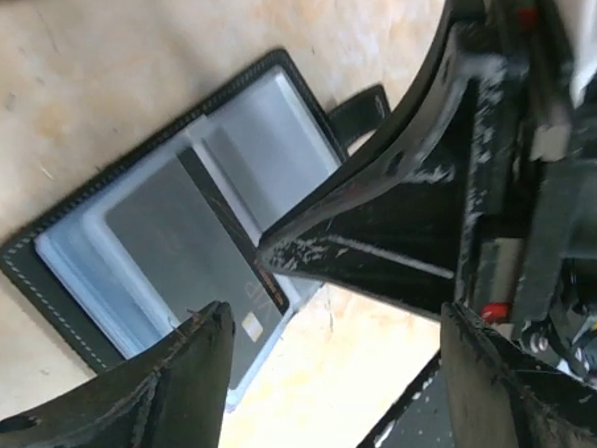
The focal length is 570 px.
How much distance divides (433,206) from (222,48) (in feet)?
0.42

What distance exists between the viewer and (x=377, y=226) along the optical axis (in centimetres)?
19.6

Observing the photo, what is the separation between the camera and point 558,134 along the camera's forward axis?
12.5cm

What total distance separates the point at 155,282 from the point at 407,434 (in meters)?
0.18

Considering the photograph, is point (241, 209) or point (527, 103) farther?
point (241, 209)

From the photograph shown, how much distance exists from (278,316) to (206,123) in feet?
0.30

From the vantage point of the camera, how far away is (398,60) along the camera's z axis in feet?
1.08

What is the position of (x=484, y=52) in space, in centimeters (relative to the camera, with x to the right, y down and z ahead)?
(4.4, -4.1, 13.5)

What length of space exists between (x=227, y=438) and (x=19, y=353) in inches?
3.77

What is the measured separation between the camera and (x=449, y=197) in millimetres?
180

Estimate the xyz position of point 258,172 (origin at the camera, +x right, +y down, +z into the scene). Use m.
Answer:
(-0.017, -0.023, 0.257)

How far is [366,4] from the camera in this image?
314mm

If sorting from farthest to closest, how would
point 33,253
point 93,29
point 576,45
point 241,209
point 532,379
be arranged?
point 241,209 → point 93,29 → point 33,253 → point 576,45 → point 532,379

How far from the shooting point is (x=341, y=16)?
0.992 feet

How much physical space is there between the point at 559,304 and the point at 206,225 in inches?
11.51

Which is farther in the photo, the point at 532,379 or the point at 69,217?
the point at 69,217

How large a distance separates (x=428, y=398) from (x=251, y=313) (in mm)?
141

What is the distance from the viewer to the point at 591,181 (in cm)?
14.8

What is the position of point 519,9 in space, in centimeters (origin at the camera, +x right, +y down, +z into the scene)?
(6.0, -5.8, 15.1)

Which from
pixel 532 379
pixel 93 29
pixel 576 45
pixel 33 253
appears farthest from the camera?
pixel 93 29

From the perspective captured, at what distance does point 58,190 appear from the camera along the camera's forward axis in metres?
0.21

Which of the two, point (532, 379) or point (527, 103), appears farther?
point (527, 103)

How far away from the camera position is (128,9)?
23.4cm
